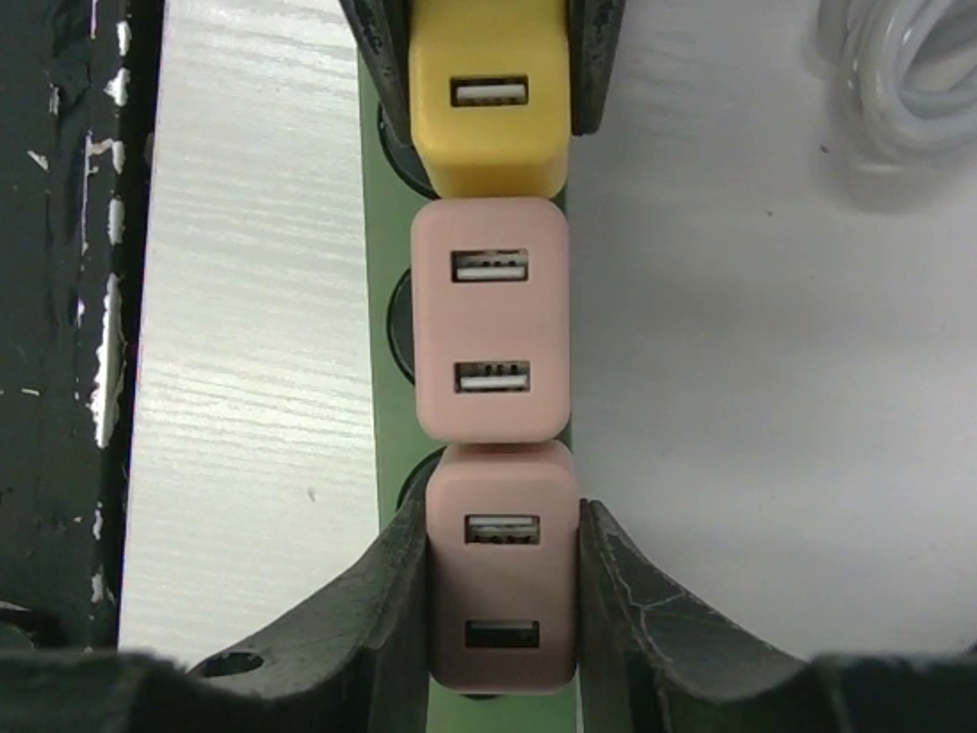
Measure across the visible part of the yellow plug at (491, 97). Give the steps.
Physical size ≈ 2.5 cm
Edges: (410, 97), (570, 97)
Size in the image = 570 − 410 = 160 px
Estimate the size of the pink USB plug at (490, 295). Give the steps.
Physical size ≈ 3.9 cm
Edges: (490, 200), (490, 442)
Size in the image = 442 − 200 = 242 px
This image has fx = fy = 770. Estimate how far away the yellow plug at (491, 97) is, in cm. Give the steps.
Depth = focal length × physical size ÷ size in the image = 770 × 2.5 ÷ 160 = 12.0 cm
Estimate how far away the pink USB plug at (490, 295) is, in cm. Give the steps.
Depth = focal length × physical size ÷ size in the image = 770 × 3.9 ÷ 242 = 12.4 cm
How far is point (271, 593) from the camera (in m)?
0.218
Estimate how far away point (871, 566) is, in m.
0.209
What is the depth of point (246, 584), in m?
0.218
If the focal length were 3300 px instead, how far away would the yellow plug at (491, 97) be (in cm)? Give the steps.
Depth = focal length × physical size ÷ size in the image = 3300 × 2.5 ÷ 160 = 51.6 cm
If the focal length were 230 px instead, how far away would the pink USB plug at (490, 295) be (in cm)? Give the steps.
Depth = focal length × physical size ÷ size in the image = 230 × 3.9 ÷ 242 = 3.7 cm
